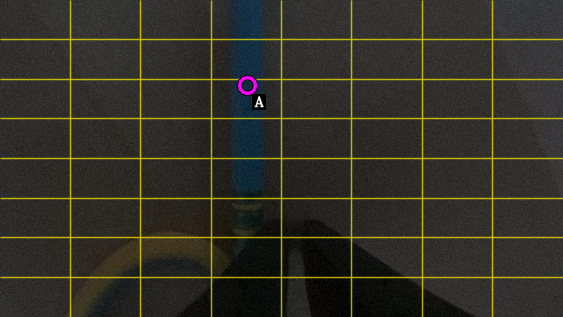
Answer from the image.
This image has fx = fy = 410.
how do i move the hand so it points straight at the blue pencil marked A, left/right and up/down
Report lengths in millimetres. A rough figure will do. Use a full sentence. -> Pointing the fingers straight at the blue pencil marked A calls for a shift of 12 millimeters to the left and 42 millimeters up.
